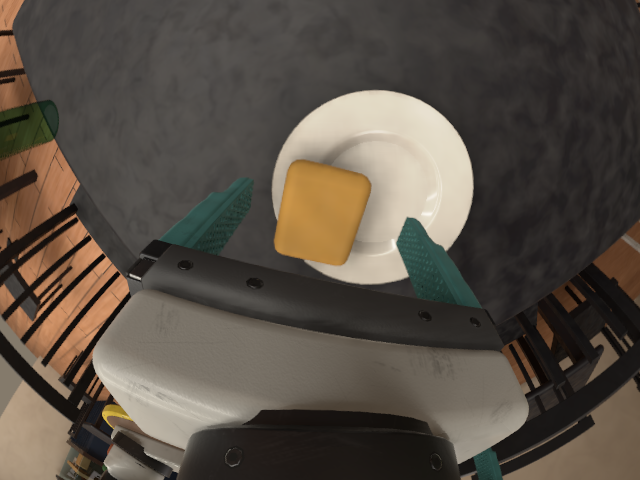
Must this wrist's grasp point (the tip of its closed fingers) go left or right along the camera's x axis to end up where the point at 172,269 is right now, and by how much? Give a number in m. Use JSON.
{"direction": "left", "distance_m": 0.046}

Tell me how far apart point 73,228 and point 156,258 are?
1.893 metres

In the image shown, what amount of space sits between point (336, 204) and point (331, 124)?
7.7 cm

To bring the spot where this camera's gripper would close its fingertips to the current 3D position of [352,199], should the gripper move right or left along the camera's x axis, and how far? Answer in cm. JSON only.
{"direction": "right", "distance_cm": 2.3}

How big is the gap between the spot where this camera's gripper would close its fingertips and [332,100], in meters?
0.114

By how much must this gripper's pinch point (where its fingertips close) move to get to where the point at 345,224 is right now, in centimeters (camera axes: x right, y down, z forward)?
(1.8, 0.5, 6.1)

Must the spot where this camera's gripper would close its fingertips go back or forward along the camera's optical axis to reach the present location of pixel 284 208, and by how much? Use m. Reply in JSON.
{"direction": "forward", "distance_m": 0.057}

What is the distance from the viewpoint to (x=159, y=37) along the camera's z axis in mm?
193

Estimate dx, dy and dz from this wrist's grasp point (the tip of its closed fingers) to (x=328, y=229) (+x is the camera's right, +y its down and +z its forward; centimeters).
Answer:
(0.2, 1.0, 6.4)

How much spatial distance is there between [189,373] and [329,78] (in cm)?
26.1

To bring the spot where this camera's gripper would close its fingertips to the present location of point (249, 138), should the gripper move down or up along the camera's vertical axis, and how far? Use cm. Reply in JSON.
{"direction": "up", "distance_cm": 8.7}

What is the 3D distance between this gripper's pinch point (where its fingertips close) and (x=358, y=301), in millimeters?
118

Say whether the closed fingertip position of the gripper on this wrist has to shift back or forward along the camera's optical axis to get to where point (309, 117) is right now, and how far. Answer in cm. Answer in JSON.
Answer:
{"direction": "forward", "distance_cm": 4.3}

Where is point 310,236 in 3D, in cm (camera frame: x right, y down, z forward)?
(-0.9, -0.3, 25.3)

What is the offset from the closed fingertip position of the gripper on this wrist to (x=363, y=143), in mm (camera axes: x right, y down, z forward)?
(38, -77, 65)

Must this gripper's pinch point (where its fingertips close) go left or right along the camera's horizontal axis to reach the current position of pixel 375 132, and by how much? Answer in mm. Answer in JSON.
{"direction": "right", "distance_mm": 48}

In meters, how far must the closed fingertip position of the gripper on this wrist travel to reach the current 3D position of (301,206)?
0.059

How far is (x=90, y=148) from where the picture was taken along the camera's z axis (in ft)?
0.829

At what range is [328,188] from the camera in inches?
9.01

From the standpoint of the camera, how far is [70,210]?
0.584 metres
